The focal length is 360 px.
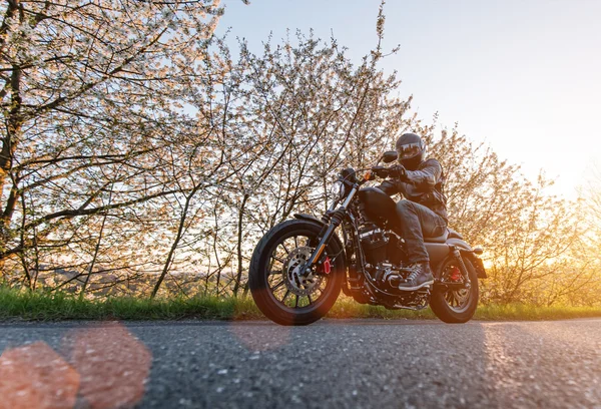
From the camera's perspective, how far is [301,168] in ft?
24.9

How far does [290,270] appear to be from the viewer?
3.37 metres

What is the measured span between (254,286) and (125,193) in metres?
5.24

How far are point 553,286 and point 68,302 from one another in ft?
46.1

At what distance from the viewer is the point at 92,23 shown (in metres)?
6.97

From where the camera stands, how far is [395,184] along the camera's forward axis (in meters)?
4.74

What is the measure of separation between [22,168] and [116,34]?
10.4 ft

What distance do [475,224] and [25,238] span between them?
1122 cm

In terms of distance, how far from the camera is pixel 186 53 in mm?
7109

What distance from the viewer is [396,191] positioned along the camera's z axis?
15.6 ft

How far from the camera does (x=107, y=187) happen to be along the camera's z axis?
7086 mm

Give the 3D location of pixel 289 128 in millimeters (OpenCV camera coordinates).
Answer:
(-224, -1610, 7574)

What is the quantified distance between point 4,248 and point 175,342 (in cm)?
669

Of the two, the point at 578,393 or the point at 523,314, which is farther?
the point at 523,314

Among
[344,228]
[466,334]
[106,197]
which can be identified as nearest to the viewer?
[466,334]

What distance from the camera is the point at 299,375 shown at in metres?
1.44

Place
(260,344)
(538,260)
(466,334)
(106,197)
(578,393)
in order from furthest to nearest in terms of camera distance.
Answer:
(538,260) > (106,197) > (466,334) > (260,344) > (578,393)

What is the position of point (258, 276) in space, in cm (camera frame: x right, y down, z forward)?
(-38, 65, 323)

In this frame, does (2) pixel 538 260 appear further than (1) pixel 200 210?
Yes

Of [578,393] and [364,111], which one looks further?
[364,111]

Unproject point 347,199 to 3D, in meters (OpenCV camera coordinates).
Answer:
(0.49, -0.05, 3.74)

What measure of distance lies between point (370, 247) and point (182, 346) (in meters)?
2.45

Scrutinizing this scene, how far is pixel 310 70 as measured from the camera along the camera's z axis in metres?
7.86
